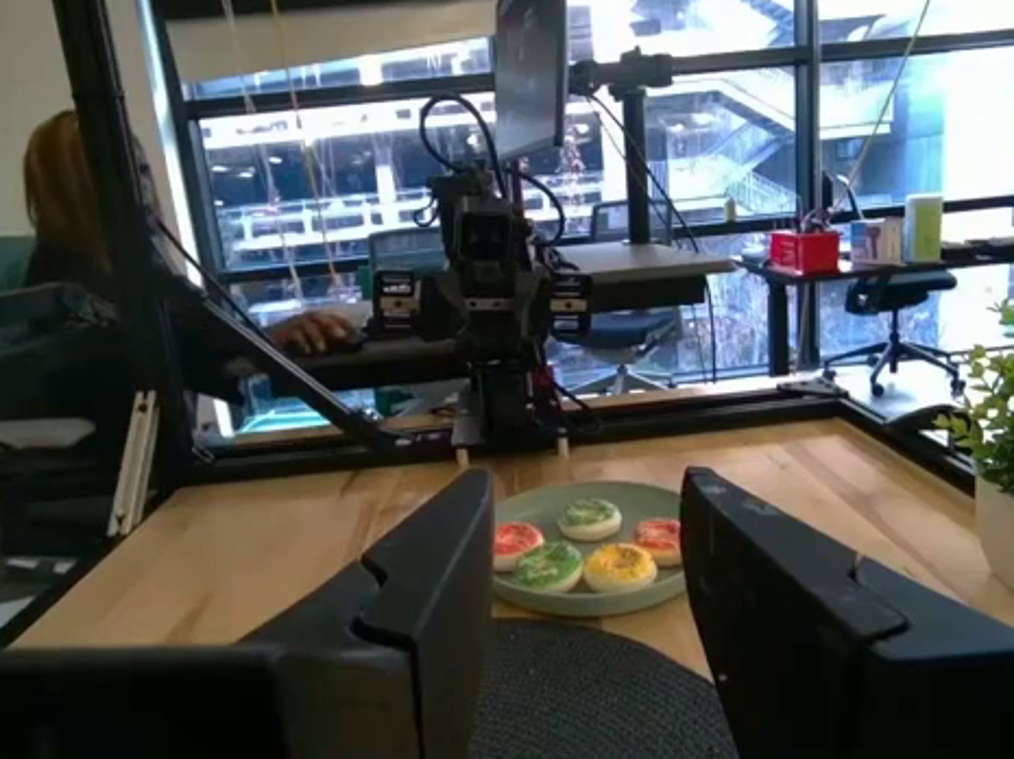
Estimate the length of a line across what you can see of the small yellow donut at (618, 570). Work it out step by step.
True span ≈ 4.6 cm
Edges: (585, 568), (655, 568)
Apparent span = 655 − 585 = 70 px
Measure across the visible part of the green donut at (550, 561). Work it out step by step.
True span ≈ 4.9 cm
Edges: (514, 581), (577, 550)
Apparent span = √((577 − 514)² + (581 − 550)²) = 70 px
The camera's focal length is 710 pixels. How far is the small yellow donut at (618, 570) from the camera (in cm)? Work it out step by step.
Depth = focal length × true span ÷ apparent span = 710 × 4.6 ÷ 70 = 46.7 cm
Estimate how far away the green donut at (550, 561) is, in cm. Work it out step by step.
Depth = focal length × true span ÷ apparent span = 710 × 4.9 ÷ 70 = 49.7 cm
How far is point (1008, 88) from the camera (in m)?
3.25
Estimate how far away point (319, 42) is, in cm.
309.8
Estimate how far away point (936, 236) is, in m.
2.24
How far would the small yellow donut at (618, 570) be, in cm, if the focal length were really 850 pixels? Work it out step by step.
Depth = focal length × true span ÷ apparent span = 850 × 4.6 ÷ 70 = 55.9 cm
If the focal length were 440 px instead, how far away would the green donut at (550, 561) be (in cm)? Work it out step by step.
Depth = focal length × true span ÷ apparent span = 440 × 4.9 ÷ 70 = 30.8 cm
